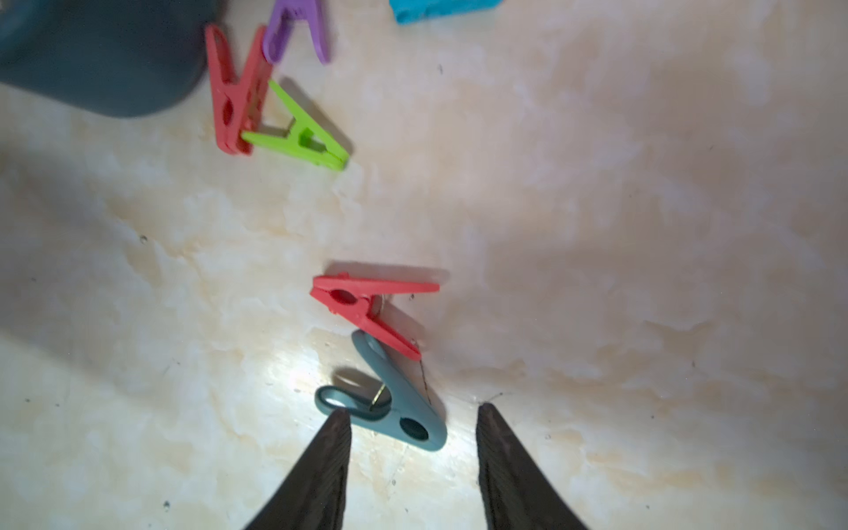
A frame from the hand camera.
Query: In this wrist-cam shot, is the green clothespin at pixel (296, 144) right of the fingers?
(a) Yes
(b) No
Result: (b) No
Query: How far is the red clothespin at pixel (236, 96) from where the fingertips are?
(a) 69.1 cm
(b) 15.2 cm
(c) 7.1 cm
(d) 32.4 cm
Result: (b) 15.2 cm
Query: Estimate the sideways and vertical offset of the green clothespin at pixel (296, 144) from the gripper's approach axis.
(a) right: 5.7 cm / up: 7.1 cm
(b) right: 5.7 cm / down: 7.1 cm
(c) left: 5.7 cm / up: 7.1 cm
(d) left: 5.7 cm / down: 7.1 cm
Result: (c) left: 5.7 cm / up: 7.1 cm
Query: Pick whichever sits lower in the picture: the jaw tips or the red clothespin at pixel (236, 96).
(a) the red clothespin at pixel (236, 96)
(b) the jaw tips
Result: (b) the jaw tips
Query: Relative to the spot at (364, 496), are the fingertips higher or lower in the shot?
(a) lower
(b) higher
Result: (b) higher
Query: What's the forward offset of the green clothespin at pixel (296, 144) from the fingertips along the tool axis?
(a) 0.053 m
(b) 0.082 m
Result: (b) 0.082 m
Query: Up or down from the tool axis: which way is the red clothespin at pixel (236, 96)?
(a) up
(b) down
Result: (a) up
